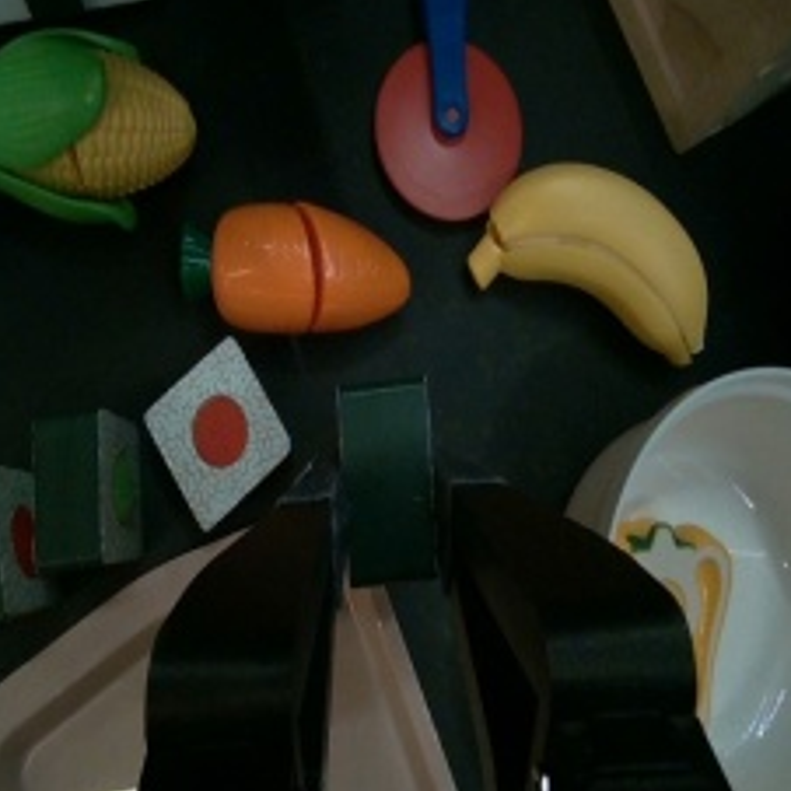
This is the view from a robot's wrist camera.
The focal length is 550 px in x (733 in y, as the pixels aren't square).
- Checking: how far is the pink plate @ (x=54, y=740) from my camera right now?
- About 7.0 in
- Length of the carrot @ (x=302, y=267)?
- About 2.4 in
